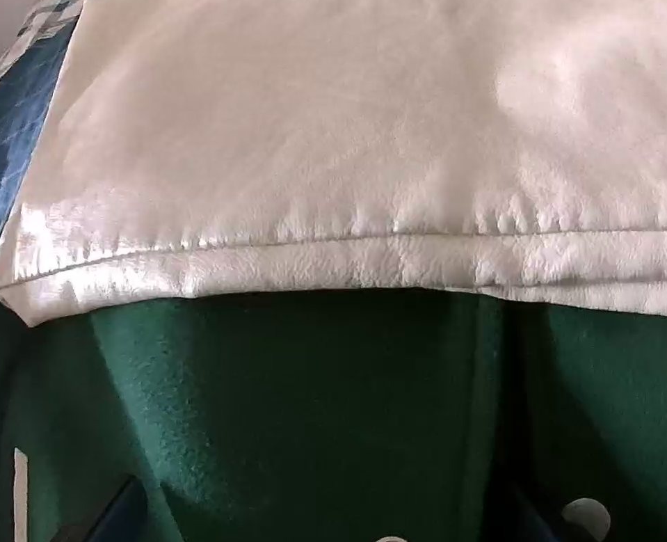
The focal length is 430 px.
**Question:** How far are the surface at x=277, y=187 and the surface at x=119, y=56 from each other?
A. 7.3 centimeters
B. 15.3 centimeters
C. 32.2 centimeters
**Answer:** B. 15.3 centimeters

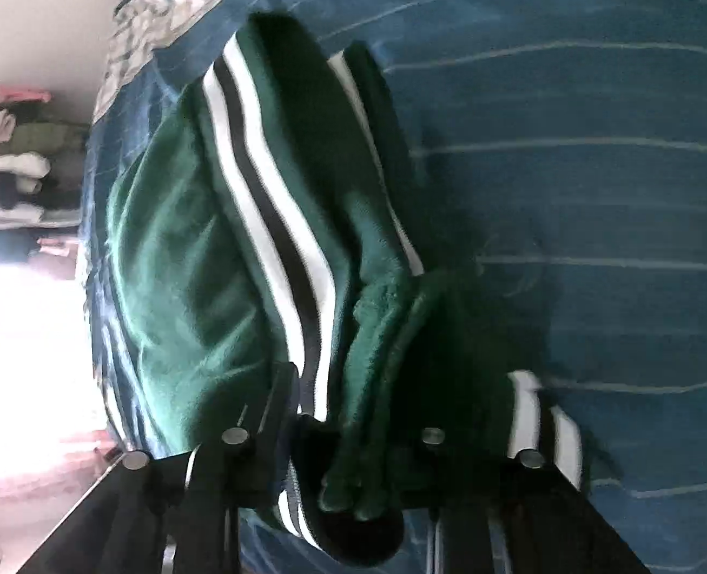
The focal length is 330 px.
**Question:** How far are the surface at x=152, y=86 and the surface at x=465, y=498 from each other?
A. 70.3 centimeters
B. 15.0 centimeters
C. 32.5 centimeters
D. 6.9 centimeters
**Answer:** A. 70.3 centimeters

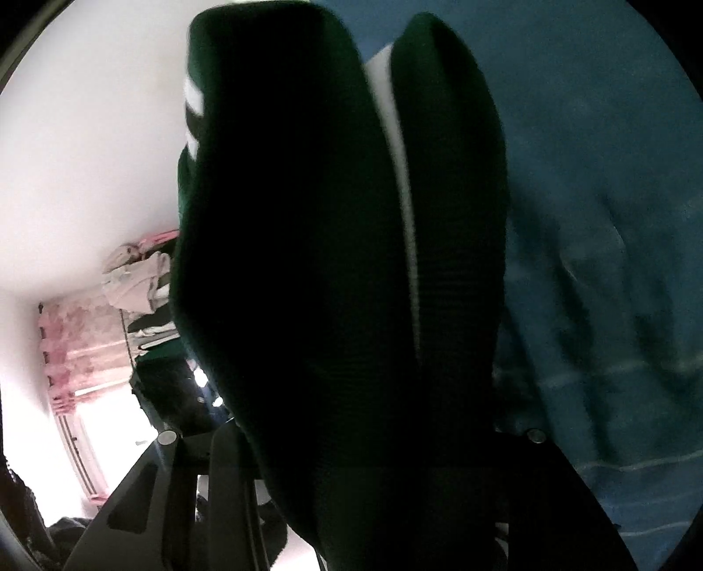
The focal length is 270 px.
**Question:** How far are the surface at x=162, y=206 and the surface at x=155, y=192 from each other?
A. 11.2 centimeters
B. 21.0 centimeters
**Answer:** A. 11.2 centimeters

